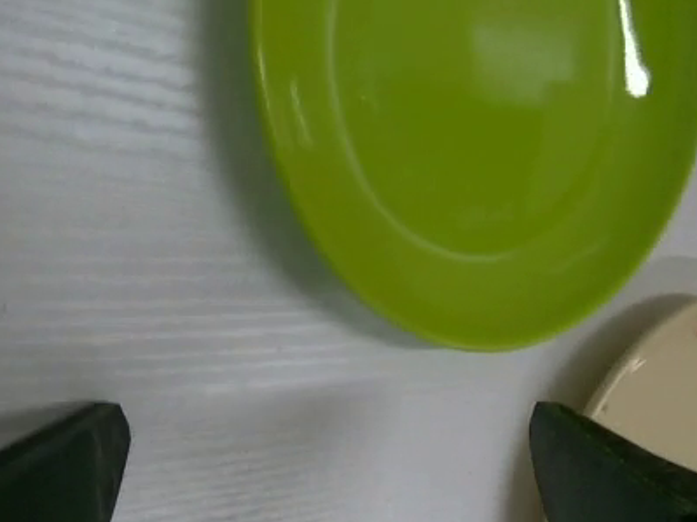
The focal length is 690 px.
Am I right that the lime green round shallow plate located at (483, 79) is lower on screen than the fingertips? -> no
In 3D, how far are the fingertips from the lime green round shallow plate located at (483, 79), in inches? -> 3.8 inches
